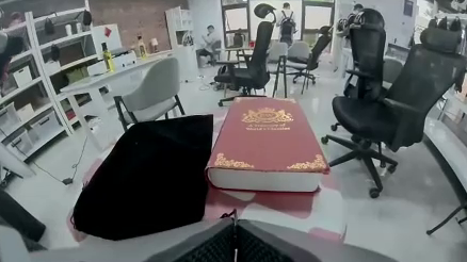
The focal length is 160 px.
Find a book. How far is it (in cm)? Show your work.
Position in the image: (267, 143)
Edges: (216, 141), (320, 146)
Size in pixels = sqrt((320 - 216)**2 + (146 - 141)**2) = 104 px
True size ~ 17.0 cm
Distance = focal length * true size / size in pixels = 160 * 17.0 / 104 = 26.2 cm
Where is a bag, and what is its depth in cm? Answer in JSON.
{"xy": [148, 174], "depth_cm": 26.1}
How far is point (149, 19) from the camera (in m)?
3.33
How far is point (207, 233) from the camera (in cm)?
8.5
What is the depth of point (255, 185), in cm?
22.8
